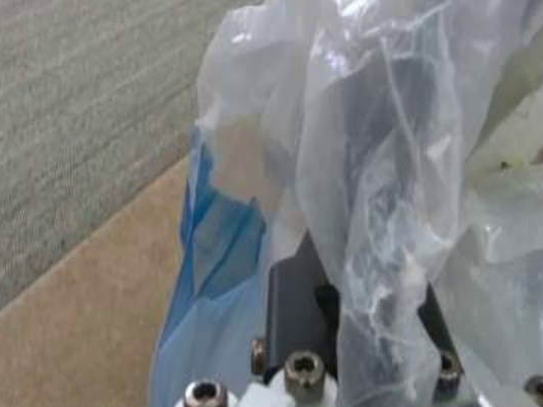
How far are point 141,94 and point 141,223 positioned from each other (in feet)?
0.741

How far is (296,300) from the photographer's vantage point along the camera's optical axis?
0.392ft

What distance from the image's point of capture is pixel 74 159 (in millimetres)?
677

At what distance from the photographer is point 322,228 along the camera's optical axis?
0.115 m

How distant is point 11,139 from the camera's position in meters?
0.687

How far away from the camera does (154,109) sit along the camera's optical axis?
767mm

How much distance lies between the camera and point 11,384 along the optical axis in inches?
18.54

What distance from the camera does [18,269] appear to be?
55.6cm

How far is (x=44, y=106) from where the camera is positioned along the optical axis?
73.9 centimetres

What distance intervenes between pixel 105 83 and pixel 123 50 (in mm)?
84

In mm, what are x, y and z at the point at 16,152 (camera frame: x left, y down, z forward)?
(336, -50, 672)

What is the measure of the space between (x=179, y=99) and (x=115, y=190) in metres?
0.189

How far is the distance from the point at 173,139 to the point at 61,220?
188 millimetres

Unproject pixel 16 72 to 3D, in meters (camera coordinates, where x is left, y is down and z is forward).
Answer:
(0.388, -0.149, 0.782)

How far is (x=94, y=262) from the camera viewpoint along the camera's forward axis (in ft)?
1.877

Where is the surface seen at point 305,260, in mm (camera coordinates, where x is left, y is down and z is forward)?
(-9, 11, 129)

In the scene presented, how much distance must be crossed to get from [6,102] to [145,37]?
0.250 meters
